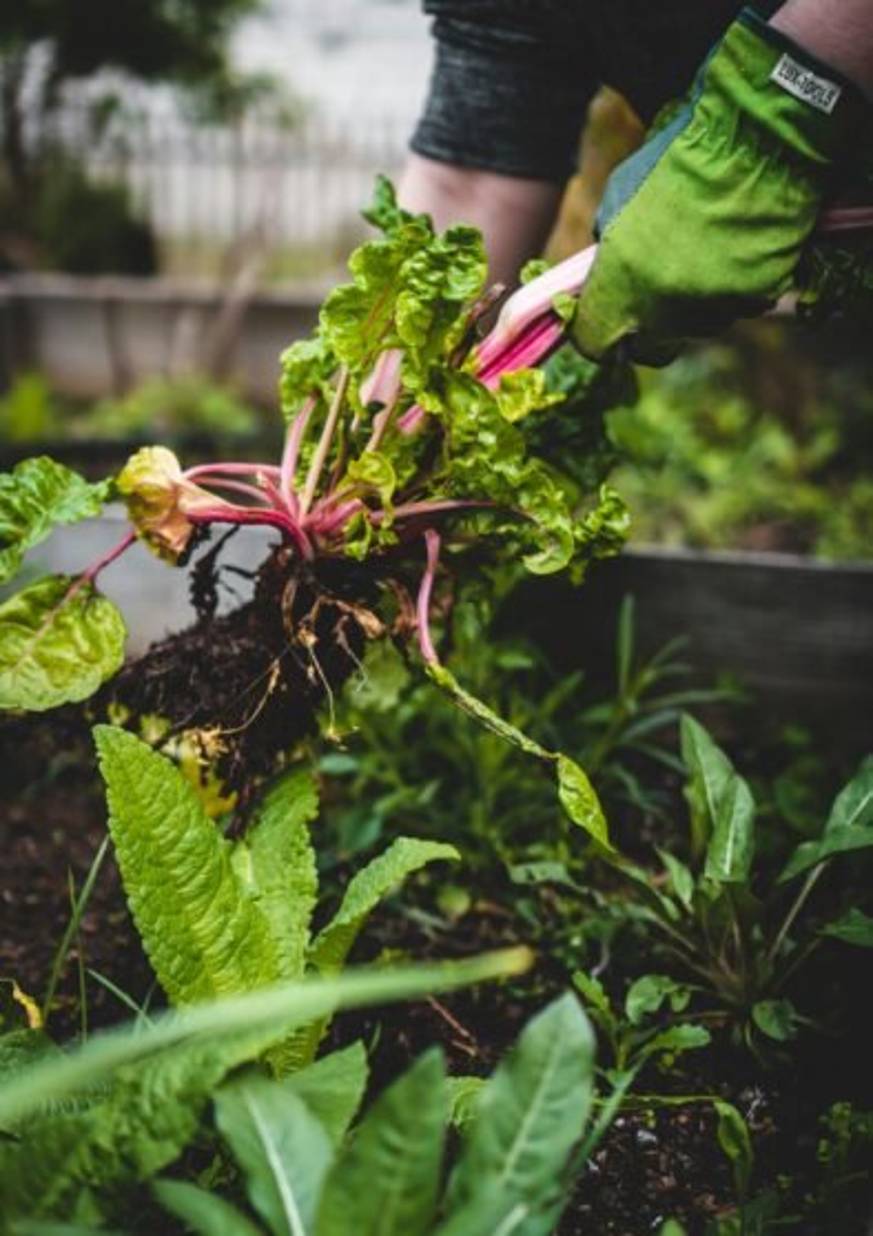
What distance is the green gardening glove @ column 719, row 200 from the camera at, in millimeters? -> 873 mm
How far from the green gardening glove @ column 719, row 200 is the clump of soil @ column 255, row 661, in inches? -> 13.4 in
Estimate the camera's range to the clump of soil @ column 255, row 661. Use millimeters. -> 937 mm
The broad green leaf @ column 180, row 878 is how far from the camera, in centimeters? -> 82.1 cm
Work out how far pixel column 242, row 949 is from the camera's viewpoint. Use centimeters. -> 82.6 cm
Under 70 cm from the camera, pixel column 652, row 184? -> nope
